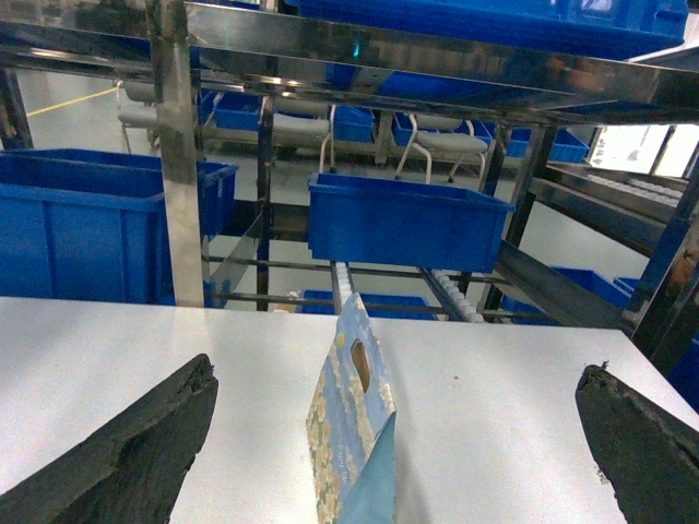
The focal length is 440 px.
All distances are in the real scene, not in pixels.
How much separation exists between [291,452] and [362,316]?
163mm

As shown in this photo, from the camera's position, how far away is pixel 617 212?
880 millimetres

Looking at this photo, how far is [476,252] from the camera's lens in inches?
41.00

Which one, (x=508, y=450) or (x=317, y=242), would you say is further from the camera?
(x=317, y=242)

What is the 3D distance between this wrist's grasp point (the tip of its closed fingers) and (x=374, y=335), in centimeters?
20.9

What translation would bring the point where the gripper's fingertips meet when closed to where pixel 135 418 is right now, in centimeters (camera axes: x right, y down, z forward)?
(-4.8, 0.3, -2.5)

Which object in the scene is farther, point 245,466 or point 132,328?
point 132,328

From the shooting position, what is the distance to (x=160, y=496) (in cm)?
8.0

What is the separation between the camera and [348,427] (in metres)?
0.313

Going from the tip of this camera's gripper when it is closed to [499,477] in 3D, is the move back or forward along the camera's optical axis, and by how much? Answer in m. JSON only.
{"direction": "forward", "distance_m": 0.297}

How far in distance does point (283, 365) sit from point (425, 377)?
16.2 cm

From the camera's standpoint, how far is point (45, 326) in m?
0.509

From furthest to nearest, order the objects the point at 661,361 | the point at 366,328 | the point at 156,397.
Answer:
the point at 661,361 > the point at 366,328 > the point at 156,397

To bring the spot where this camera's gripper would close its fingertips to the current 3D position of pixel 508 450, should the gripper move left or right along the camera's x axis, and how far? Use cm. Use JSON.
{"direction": "right", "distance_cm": 13.6}

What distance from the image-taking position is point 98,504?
6.3 cm

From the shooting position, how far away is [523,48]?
0.432 m

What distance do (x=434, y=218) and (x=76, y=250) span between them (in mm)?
693

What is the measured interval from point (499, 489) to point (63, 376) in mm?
442

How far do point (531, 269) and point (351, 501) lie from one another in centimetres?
84.1

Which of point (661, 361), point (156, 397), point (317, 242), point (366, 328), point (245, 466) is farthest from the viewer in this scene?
point (317, 242)

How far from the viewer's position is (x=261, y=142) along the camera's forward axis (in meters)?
1.167

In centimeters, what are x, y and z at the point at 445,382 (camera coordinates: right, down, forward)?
(9.8, 12.6, 50.1)

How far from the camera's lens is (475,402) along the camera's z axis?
0.480m

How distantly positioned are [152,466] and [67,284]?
0.662m

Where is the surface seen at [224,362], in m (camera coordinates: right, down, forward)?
(-0.150, 0.102, 0.492)

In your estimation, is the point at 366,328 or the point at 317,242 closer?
the point at 366,328

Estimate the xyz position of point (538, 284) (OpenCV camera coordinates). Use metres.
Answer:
(0.399, 0.027, 0.973)
